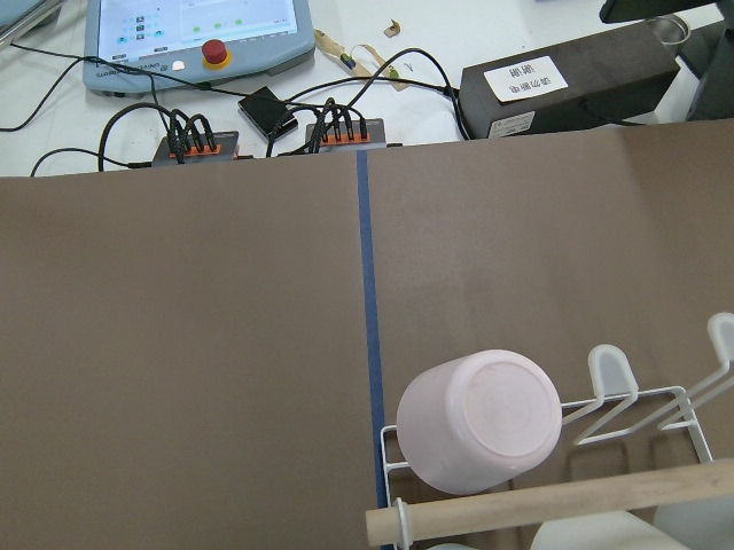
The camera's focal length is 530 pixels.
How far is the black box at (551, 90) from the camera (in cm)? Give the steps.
Actual size ≈ 23.5 cm
Edges: (464, 114), (673, 59)
Apparent size = √((673 - 464)² + (114 - 59)²) = 216 px
Depth = focal length · actual size / apparent size = 530 · 23.5 / 216 = 57.7 cm
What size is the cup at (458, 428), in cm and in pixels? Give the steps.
Actual size ≈ 8.6 cm
Edges: (401, 451), (555, 390)
Apparent size = √((555 - 401)² + (451 - 390)²) = 166 px
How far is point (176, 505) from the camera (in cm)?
38.5
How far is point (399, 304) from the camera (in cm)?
44.3
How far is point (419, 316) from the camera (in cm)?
43.8
